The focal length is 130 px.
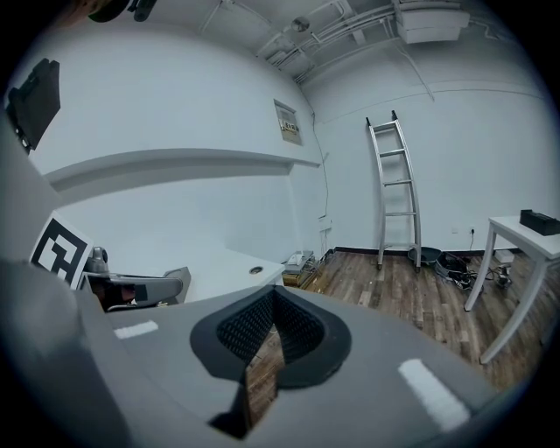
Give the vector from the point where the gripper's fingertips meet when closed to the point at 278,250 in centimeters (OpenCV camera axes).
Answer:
(1.3, 26.2, 130.1)

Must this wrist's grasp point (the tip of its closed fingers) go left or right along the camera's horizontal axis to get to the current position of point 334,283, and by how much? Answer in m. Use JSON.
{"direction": "right", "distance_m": 0.673}

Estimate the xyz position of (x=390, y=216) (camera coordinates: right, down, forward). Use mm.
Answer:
(1520, -68, 1469)

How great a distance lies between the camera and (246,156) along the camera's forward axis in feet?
3.391

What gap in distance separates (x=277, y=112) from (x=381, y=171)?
1407mm

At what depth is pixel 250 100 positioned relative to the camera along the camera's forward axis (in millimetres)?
959

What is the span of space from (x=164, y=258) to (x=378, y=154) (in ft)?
7.371

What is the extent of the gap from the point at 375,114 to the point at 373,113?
38 mm

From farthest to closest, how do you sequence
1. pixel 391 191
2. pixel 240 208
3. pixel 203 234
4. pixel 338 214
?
1. pixel 338 214
2. pixel 391 191
3. pixel 240 208
4. pixel 203 234

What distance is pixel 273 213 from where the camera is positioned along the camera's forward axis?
4.425 feet

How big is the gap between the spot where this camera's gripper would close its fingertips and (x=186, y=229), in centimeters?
88.7

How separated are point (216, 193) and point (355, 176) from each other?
178.6cm

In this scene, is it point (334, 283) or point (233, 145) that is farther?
point (334, 283)

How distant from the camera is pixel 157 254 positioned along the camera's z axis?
629 millimetres

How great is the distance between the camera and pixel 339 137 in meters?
1.657

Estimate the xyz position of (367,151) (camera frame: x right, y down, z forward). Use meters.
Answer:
(1.210, -0.950, 1.477)

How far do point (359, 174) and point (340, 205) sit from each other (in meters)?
0.526

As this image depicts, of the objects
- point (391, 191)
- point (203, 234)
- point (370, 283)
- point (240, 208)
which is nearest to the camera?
point (203, 234)

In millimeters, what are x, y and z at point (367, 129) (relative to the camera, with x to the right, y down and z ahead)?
(1217, -1243, 1373)

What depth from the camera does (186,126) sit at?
61.1 centimetres

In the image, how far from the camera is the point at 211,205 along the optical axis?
0.892 metres

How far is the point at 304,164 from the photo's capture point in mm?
1643

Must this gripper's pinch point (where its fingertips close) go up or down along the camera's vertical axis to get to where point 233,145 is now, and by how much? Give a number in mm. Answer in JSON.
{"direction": "up", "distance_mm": 602}

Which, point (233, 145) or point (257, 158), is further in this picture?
point (257, 158)

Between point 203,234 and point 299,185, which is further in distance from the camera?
point 299,185

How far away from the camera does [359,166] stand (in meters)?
1.603

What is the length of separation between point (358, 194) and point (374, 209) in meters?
0.308
